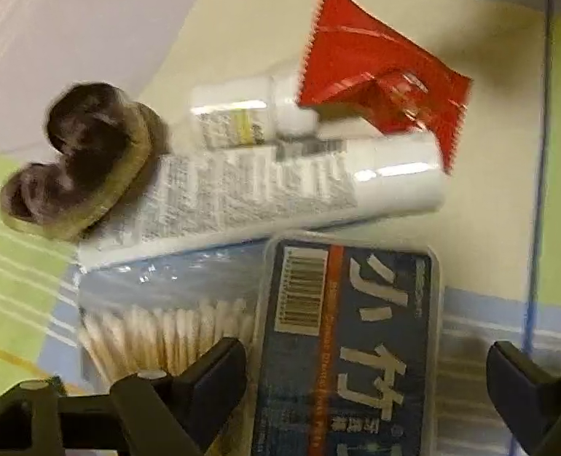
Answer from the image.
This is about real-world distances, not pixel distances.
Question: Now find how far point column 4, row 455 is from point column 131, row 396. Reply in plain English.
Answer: My estimate is 3.0 centimetres.

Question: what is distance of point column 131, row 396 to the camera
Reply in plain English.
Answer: I'd estimate 9.5 centimetres.

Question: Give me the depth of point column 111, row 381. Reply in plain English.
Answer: Looks like 17.8 centimetres.

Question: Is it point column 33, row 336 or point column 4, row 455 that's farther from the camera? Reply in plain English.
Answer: That's point column 33, row 336.

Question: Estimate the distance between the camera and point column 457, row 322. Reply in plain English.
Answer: Approximately 17.6 centimetres.

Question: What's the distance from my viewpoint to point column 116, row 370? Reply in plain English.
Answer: About 18.0 centimetres.

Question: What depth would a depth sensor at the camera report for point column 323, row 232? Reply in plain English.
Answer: 19.2 centimetres.

